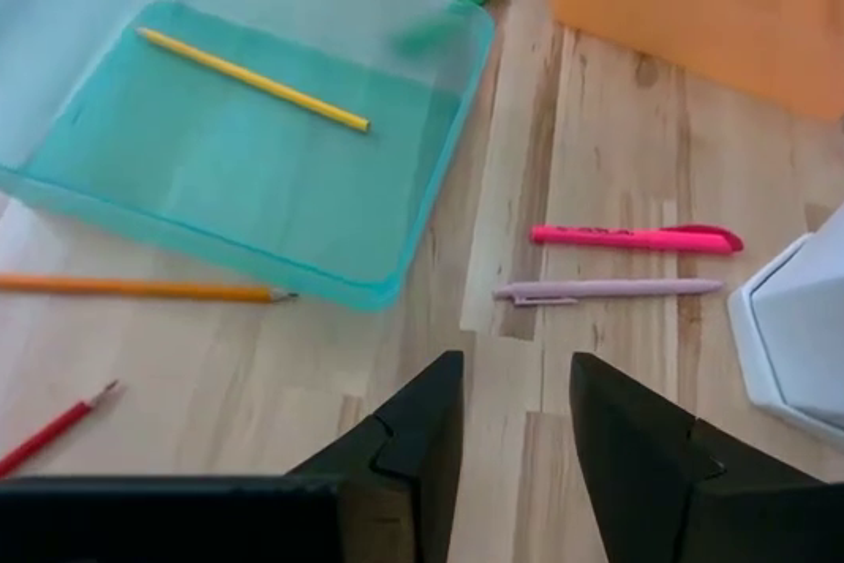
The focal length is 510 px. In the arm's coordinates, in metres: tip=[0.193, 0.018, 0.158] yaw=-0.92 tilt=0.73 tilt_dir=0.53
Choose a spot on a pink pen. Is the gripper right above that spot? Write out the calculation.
Pink pen: at (527, 293)
Where the gripper would land: (463, 444)
Gap right in the picture: about 0.036 m
Gap up in the picture: about 0.087 m
Picture right, in the arm's axes = (cos(yaw), sin(yaw)) = (cos(-0.92), sin(-0.92)) = (0.606, -0.796)
Picture up, in the arm's axes = (-sin(yaw), cos(yaw)) = (0.796, 0.606)
Move = gap right * picture right + gap up * picture up = 0.036 * (0.606, -0.796) + 0.087 * (0.796, 0.606) = (0.091, 0.024) m
Target = tip + move = (0.193, 0.018) + (0.091, 0.024) = (0.284, 0.042) m
Distance to move = sqrt(0.091^2 + 0.024^2) = 0.094 m
Lined up (within 0.02 m)? 0.094 >= 0.02, so no
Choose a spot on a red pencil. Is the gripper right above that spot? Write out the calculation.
Red pencil: at (70, 418)
Where the gripper would land: (463, 444)
Gap right in the picture: about -0.200 m
Gap up in the picture: about 0.010 m
Picture right, in the arm's axes = (cos(yaw), sin(yaw)) = (cos(-0.92), sin(-0.92)) = (0.606, -0.796)
Picture up, in the arm's axes = (-sin(yaw), cos(yaw)) = (0.796, 0.606)
Move = gap right * picture right + gap up * picture up = -0.200 * (0.606, -0.796) + 0.010 * (0.796, 0.606) = (-0.113, 0.165) m
Target = tip + move = (0.193, 0.018) + (-0.113, 0.165) = (0.080, 0.183) m
Distance to move = sqrt((-0.113)^2 + 0.165^2) = 0.200 m
Lined up (within 0.02 m)? 0.200 >= 0.02, so no
